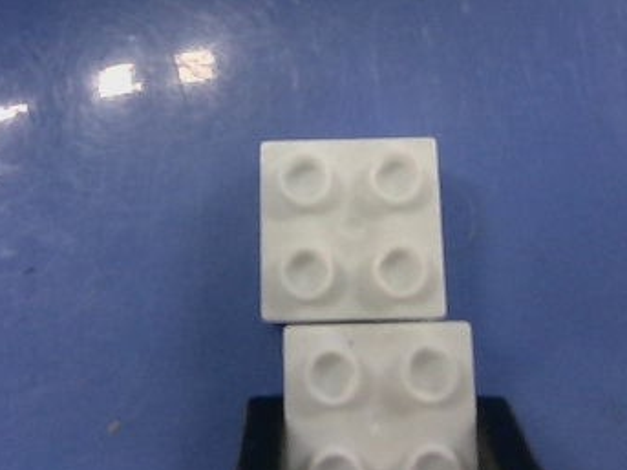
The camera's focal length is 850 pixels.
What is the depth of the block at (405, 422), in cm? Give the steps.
Physical size ≈ 3.1 cm
Endpoints: (285, 425), (474, 421)
Size in the image = sqrt((474 - 285)^2 + (425 - 421)^2) = 189 px
Depth = focal length * physical size / size in the image = 850 * 3.1 / 189 = 13.9 cm
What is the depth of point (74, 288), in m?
0.165
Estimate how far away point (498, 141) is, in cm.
17.2
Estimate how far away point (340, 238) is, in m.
0.146
